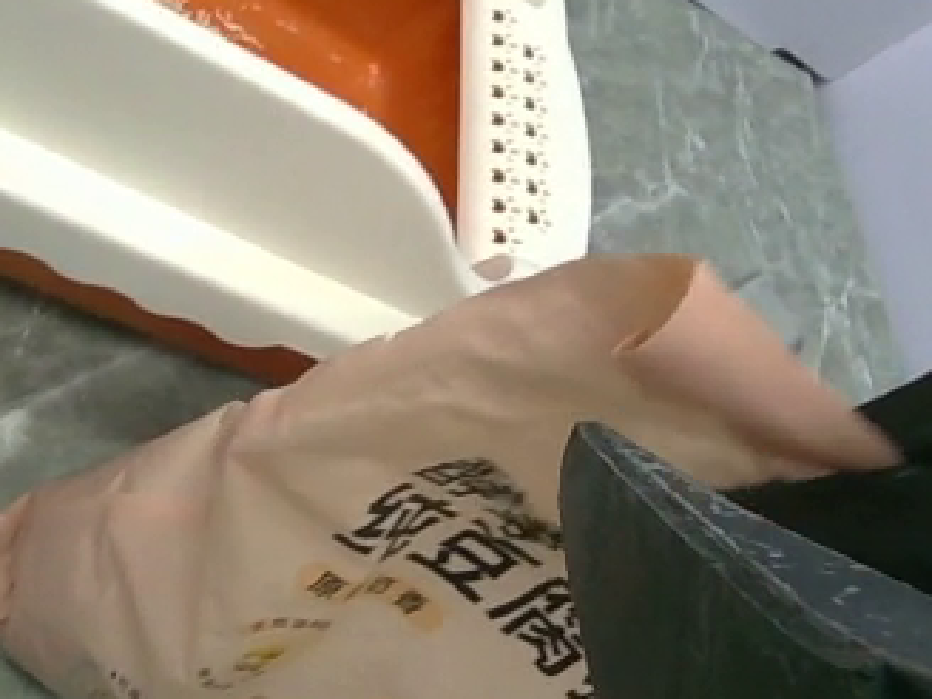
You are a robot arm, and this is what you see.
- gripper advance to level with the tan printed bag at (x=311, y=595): 46 mm
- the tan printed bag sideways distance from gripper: right 7 mm
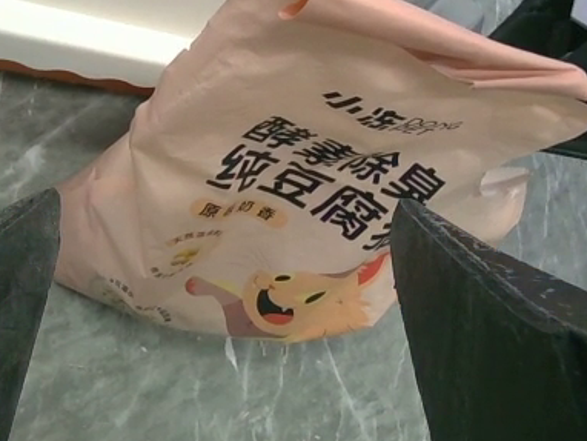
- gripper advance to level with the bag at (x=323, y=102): 68 mm
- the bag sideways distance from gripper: right 32 mm
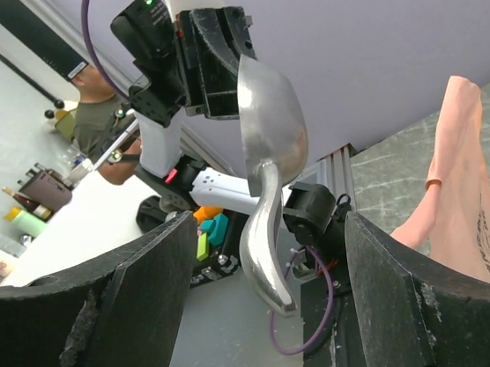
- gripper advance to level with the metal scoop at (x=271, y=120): 72 mm
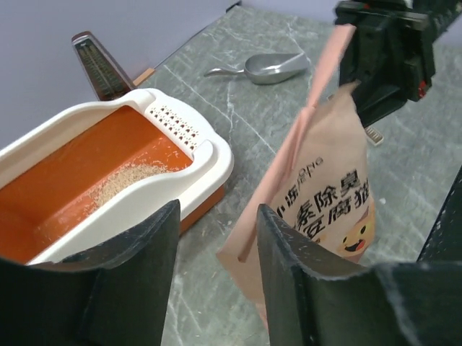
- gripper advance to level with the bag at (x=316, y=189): 61 mm
